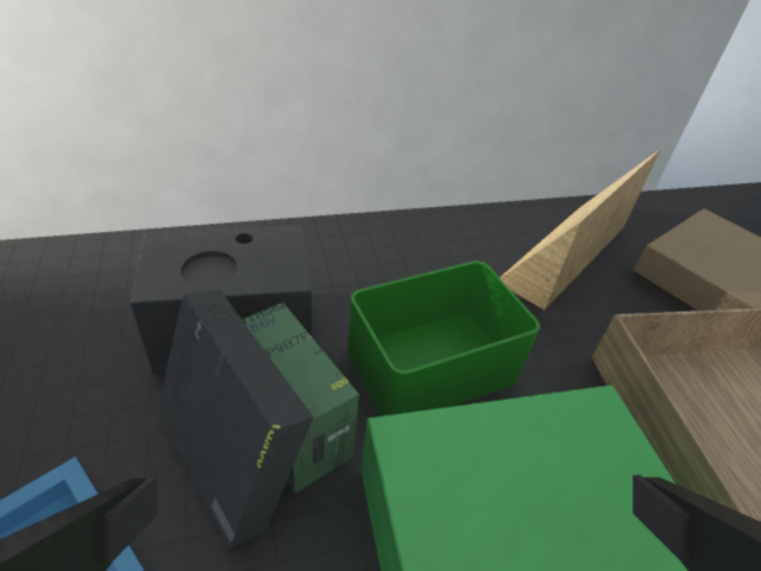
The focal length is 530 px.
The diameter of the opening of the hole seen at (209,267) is 2.9 cm.
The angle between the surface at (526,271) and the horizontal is 90°.
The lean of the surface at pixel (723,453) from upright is 90°.
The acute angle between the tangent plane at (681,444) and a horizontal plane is 90°.
